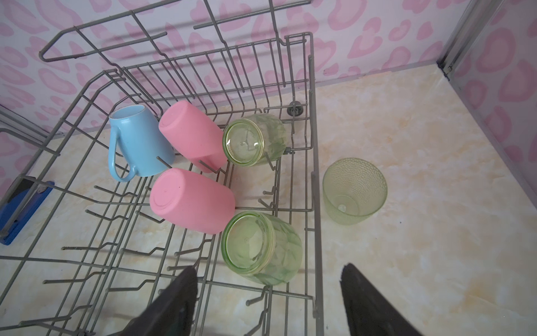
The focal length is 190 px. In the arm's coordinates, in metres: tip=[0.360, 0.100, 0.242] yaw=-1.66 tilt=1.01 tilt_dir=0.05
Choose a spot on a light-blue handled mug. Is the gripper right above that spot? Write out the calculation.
Light-blue handled mug: pixel (139, 142)
Spot straight below the gripper: (298, 282)
Gap right in the picture ≈ -0.243 m
Gap up in the picture ≈ 0.197 m
Picture right, in the arm's axes = (cos(yaw), sin(yaw)) = (cos(-1.66), sin(-1.66)) = (-0.089, -0.996)
Picture up, in the arm's axes = (-sin(yaw), cos(yaw)) = (0.996, -0.089)
Move = gap right × picture right + gap up × picture up = -0.243 × (-0.089, -0.996) + 0.197 × (0.996, -0.089) = (0.218, 0.224) m
Goal = tip + move = (0.360, 0.100) + (0.218, 0.224) = (0.578, 0.324) m
Length of the move = √(0.218² + 0.224²) = 0.313 m
Lined up (within 0.02 m)? 0.313 ≥ 0.02, so no
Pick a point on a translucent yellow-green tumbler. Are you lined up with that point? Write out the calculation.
Translucent yellow-green tumbler: pixel (261, 247)
Spot straight below the gripper: (298, 282)
Gap right in the picture ≈ -0.026 m
Gap up in the picture ≈ 0.029 m
Picture right, in the arm's axes = (cos(yaw), sin(yaw)) = (cos(-1.66), sin(-1.66)) = (-0.089, -0.996)
Picture up, in the arm's axes = (-sin(yaw), cos(yaw)) = (0.996, -0.089)
Move = gap right × picture right + gap up × picture up = -0.026 × (-0.089, -0.996) + 0.029 × (0.996, -0.089) = (0.031, 0.023) m
Goal = tip + move = (0.360, 0.100) + (0.031, 0.023) = (0.391, 0.123) m
Length of the move = √(0.031² + 0.023²) = 0.039 m
Lined up (within 0.02 m)? 0.039 ≥ 0.02, so no
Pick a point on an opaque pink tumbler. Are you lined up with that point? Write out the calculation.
Opaque pink tumbler: pixel (192, 136)
Spot straight below the gripper: (298, 282)
Gap right in the picture ≈ -0.131 m
Gap up in the picture ≈ 0.178 m
Picture right, in the arm's axes = (cos(yaw), sin(yaw)) = (cos(-1.66), sin(-1.66)) = (-0.089, -0.996)
Picture up, in the arm's axes = (-sin(yaw), cos(yaw)) = (0.996, -0.089)
Move = gap right × picture right + gap up × picture up = -0.131 × (-0.089, -0.996) + 0.178 × (0.996, -0.089) = (0.189, 0.115) m
Goal = tip + move = (0.360, 0.100) + (0.189, 0.115) = (0.549, 0.215) m
Length of the move = √(0.189² + 0.115²) = 0.221 m
Lined up (within 0.02 m)? 0.221 ≥ 0.02, so no
